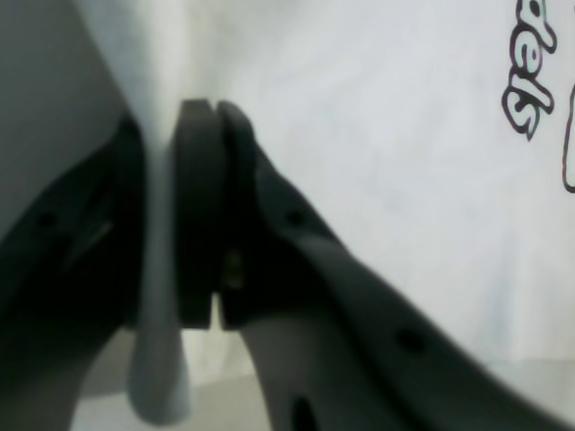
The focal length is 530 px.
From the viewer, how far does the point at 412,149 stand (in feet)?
0.591

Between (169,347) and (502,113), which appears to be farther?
(502,113)

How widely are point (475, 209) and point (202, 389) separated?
0.122m

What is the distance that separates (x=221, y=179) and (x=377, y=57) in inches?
3.55

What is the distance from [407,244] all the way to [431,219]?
0.047ft

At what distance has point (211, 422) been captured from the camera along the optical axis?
0.447 ft

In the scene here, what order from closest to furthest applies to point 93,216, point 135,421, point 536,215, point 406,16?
point 93,216 → point 135,421 → point 406,16 → point 536,215

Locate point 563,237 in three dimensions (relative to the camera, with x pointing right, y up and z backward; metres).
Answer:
(0.113, -0.008, -0.252)

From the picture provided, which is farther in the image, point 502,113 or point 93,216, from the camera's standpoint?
point 502,113

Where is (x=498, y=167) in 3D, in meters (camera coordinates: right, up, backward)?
(0.075, 0.018, -0.215)

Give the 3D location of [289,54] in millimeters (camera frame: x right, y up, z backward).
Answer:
(0, 43, -142)

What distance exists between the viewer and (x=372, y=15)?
162mm

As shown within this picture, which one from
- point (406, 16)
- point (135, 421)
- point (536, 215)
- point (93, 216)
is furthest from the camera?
point (536, 215)

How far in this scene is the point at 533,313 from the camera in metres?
0.239

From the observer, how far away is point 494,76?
208mm

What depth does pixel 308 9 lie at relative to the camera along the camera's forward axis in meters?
0.145

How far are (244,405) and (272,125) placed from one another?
7.3cm

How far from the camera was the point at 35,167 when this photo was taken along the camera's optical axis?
100mm

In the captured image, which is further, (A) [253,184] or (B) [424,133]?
(B) [424,133]

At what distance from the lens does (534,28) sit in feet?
0.739

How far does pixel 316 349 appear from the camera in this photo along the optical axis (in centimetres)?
7.9

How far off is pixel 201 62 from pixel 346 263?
68 mm

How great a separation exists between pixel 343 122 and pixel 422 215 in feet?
0.155
